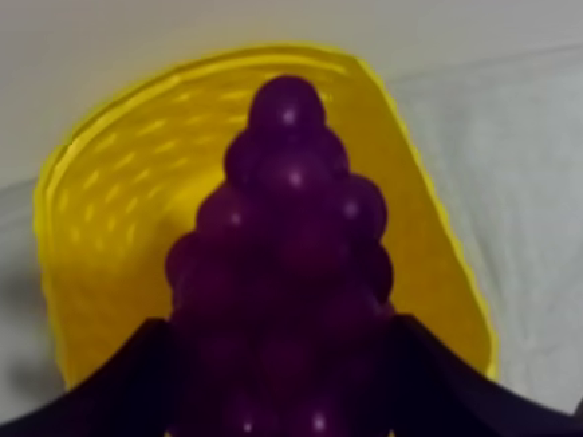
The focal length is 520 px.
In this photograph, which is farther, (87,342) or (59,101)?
(59,101)

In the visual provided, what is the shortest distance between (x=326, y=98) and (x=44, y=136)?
0.672ft

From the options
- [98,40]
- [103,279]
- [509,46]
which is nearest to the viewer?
[98,40]

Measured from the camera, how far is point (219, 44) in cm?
30.4

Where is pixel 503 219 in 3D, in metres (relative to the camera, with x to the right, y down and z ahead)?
(0.150, 0.000, 0.346)

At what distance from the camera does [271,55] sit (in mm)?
274

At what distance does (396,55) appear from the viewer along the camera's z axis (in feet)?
1.16

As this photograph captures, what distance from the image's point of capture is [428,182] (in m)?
0.23

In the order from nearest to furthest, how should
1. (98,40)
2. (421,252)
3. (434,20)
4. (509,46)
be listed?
1. (421,252)
2. (98,40)
3. (434,20)
4. (509,46)

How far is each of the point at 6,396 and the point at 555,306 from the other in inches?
15.84

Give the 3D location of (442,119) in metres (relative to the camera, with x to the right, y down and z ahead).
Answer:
(0.114, -0.074, 0.373)

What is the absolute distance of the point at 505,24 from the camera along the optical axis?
0.34m

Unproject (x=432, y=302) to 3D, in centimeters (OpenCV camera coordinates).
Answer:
(6.5, 3.9, 23.3)

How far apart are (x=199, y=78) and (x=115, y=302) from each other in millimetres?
143

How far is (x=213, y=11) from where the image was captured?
27.7 cm

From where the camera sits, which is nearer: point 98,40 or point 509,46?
point 98,40

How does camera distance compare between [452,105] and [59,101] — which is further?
[452,105]

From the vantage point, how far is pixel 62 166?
261mm

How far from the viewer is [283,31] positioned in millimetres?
306

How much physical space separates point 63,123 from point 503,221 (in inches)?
12.41

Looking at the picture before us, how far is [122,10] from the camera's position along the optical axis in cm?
25.9

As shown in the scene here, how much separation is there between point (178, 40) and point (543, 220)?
0.903ft

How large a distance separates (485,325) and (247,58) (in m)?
0.18
